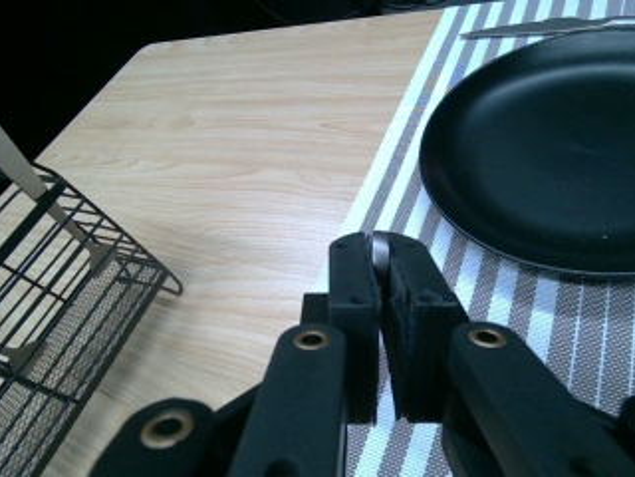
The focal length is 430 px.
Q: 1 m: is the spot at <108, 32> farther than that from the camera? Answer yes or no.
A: Yes
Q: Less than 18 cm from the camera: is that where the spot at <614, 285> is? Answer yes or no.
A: No
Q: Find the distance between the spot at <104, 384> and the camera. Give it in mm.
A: Approx. 323 mm
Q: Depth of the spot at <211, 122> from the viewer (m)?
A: Approx. 0.49 m
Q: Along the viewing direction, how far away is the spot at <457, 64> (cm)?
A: Approx. 39 cm
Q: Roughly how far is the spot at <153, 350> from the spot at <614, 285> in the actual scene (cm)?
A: Approx. 31 cm
